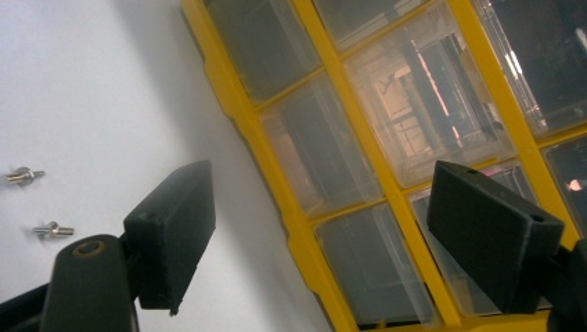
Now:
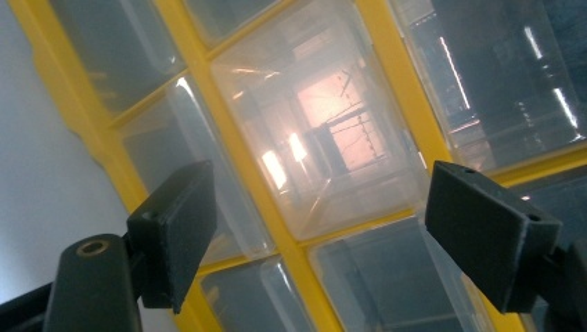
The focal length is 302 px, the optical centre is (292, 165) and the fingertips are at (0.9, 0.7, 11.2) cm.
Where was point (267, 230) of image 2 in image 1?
[379, 182]
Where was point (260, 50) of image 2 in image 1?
[380, 54]
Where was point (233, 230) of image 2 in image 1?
[356, 182]
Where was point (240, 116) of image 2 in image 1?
[363, 101]
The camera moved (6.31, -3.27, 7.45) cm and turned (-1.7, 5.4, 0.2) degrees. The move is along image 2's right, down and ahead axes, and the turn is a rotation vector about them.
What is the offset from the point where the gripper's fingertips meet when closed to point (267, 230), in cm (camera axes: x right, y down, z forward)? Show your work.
Same point in image 1: (379, 182)
Lens distortion: small
Without the rotation = (379, 182) rotated by (1.7, -5.4, -0.2) degrees = (349, 172)
Disparity in x = 349 - 267 = 82 px
Pixels from centre = 349 - 292 = 57 px
Depth = (focal length × move right - pixels from centre × move ahead) / disparity = (302 × 6.31 - 57 × 7.45) / 82 = (1905.62 - 424.65) / 82 = 1480.97 / 82 = 18.1 cm
Right of the camera = (x - centre x) × depth / focal length = (267 - 292) × 18.1 / 302 = -1.5 cm
Down from the camera = (y - centre y) × depth / focal length = (230 - 165) × 18.1 / 302 = 3.9 cm
From the fingertips = (right, down, depth) - fingertips = (-1.5, 3.9, 18.1) - (0.9, 0.7, 11.2) = (-2.4, 3.2, 6.9) cm
Would the fingertips close on that exact spot? no
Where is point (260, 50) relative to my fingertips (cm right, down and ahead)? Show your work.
Same point in image 1: (380, 54)
Lens distortion: small
Without the rotation = (380, 54) rotated by (1.7, -5.4, -0.2) degrees = (350, 46)
Disparity in x = 350 - 260 = 90 px
Pixels from centre = 350 - 292 = 58 px
Depth = (focal length × move right - pixels from centre × move ahead) / disparity = (302 × 6.31 - 58 × 7.45) / 90 = (1905.62 - 432.1) / 90 = 1473.52 / 90 = 16.4 cm
Right of the camera = (x - centre x) × depth / focal length = (260 - 292) × 16.4 / 302 = -1.7 cm
Down from the camera = (y - centre y) × depth / focal length = (50 - 165) × 16.4 / 302 = -6.2 cm
From the fingertips = (right, down, depth) - fingertips = (-1.7, -6.2, 16.4) - (0.9, 0.7, 11.2) = (-2.6, -6.9, 5.2) cm
Would the fingertips close on that exact spot? no
